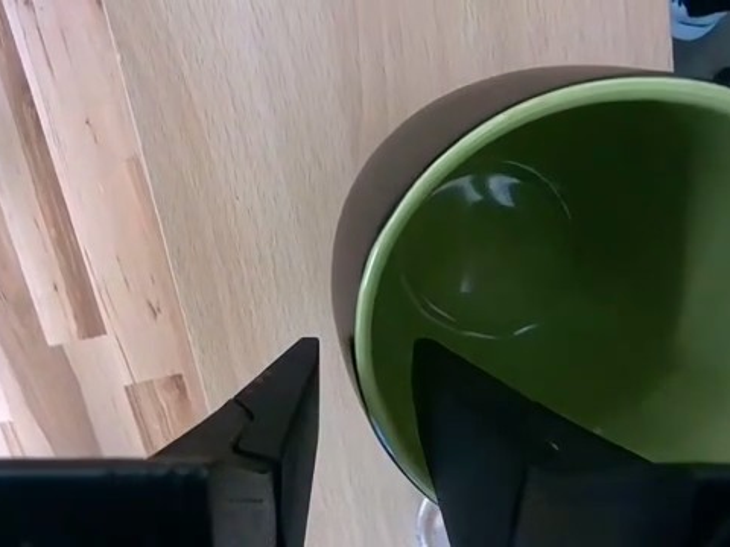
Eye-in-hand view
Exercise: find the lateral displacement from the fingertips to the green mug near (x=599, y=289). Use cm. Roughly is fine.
7 centimeters right
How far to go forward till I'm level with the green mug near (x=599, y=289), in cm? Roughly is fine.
around 3 centimeters
